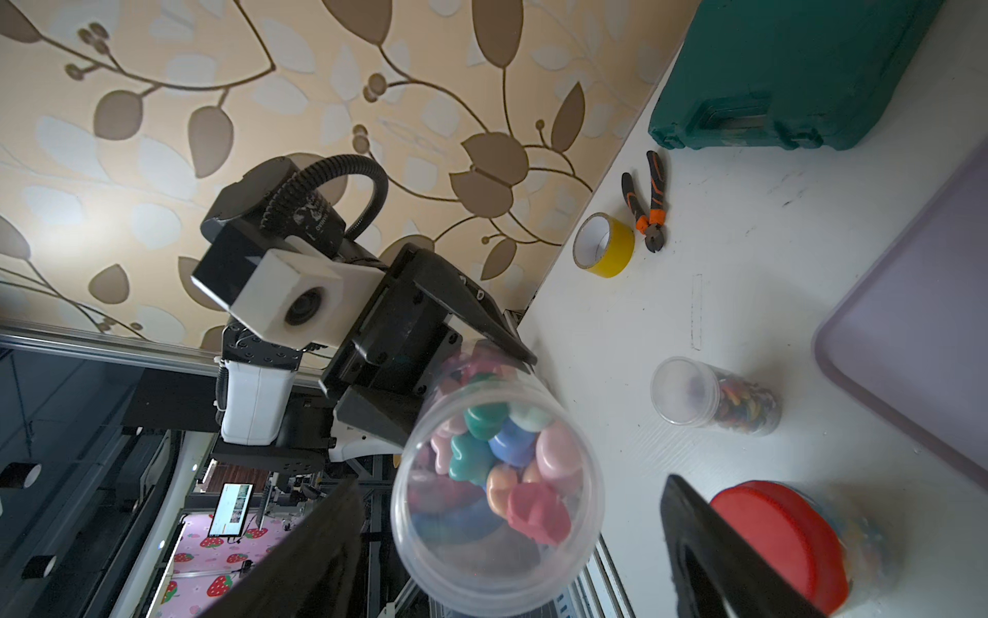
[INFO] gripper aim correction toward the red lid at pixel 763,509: 163 millimeters right, 118 millimeters down
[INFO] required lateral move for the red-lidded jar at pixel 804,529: right
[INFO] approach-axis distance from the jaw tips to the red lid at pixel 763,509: 79 millimeters
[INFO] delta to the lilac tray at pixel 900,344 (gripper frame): 309 millimeters right, 60 millimeters down, 167 millimeters forward
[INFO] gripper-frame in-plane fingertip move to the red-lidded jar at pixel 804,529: 175 millimeters right, 112 millimeters down
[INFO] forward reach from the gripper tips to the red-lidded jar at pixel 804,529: 64 millimeters
